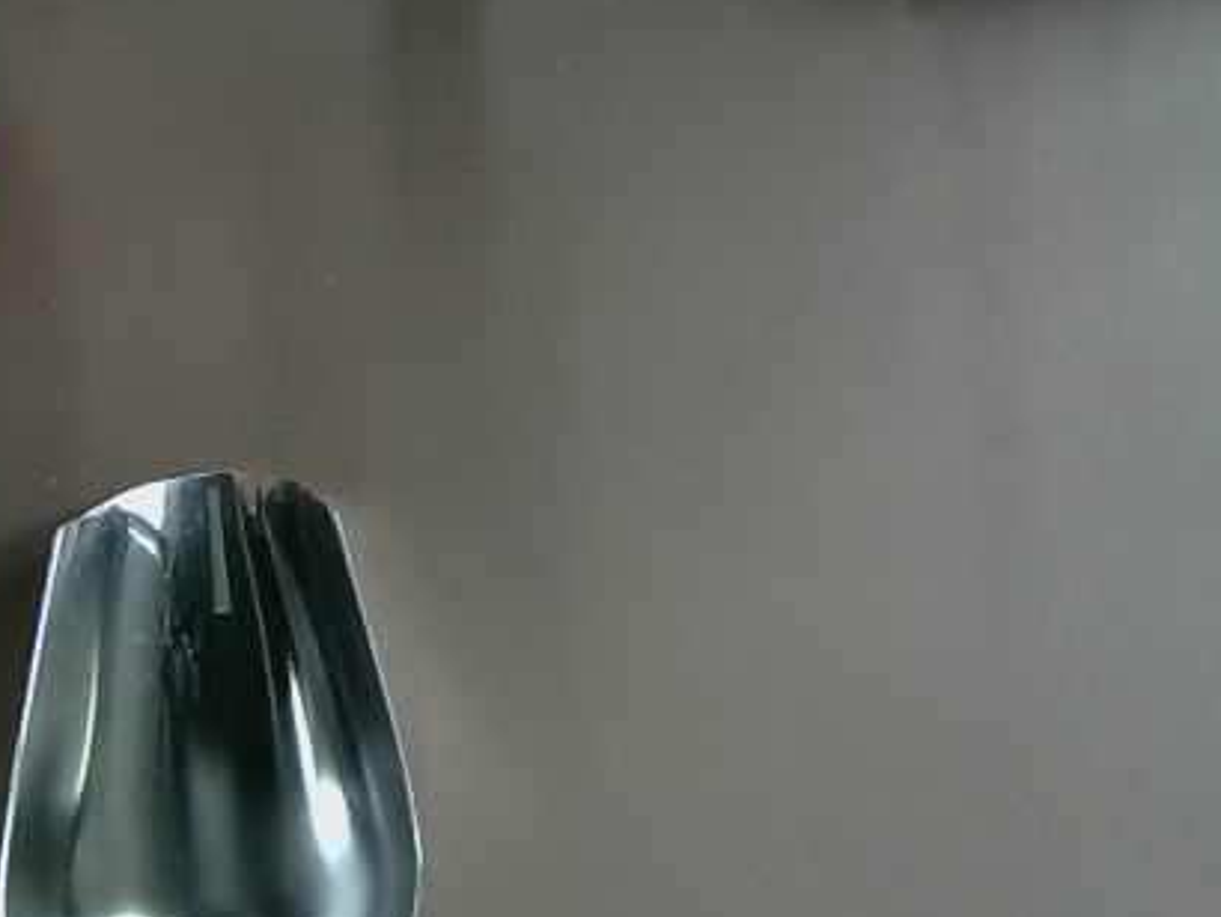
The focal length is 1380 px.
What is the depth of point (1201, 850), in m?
0.365
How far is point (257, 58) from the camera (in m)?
0.362
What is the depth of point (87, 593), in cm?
33.5
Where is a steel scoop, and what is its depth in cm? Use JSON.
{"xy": [212, 852], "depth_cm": 33.0}
